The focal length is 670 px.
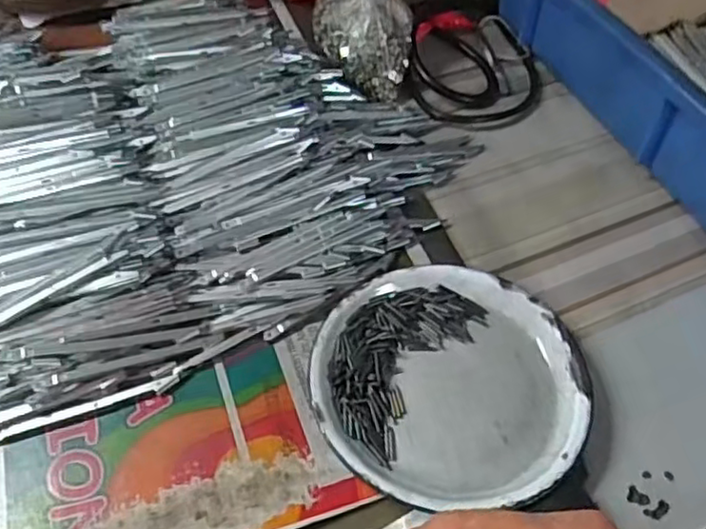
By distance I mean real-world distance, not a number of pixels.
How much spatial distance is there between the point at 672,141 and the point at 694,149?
19mm

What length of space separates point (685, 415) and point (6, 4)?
0.549 meters

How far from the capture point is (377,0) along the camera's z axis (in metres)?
0.480

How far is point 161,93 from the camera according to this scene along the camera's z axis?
1.372 ft

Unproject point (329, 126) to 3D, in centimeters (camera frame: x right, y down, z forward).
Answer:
(-1.5, -8.7, 42.2)

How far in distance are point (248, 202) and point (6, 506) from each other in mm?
188

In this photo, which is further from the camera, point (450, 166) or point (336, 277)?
point (450, 166)

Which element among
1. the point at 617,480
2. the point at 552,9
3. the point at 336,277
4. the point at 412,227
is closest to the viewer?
the point at 617,480

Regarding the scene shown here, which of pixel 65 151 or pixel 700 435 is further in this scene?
pixel 65 151

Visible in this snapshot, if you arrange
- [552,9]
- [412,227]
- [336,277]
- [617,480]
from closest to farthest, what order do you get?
[617,480]
[336,277]
[412,227]
[552,9]

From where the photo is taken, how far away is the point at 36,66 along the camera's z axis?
45.3 cm

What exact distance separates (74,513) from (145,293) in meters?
0.109

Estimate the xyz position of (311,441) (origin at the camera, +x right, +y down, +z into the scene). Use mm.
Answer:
(-20, 84, 319)

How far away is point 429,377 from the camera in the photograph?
1.117 feet

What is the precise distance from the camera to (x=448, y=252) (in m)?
0.397

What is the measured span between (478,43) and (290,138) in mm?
231

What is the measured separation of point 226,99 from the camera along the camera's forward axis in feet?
1.346

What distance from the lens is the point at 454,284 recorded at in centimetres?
37.3

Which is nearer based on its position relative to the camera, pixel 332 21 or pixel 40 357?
pixel 40 357

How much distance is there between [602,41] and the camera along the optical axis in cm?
43.5

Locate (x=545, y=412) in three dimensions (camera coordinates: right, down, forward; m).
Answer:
(0.095, 0.073, 0.328)

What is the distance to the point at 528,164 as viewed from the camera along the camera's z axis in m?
0.449

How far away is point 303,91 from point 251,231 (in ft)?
0.350
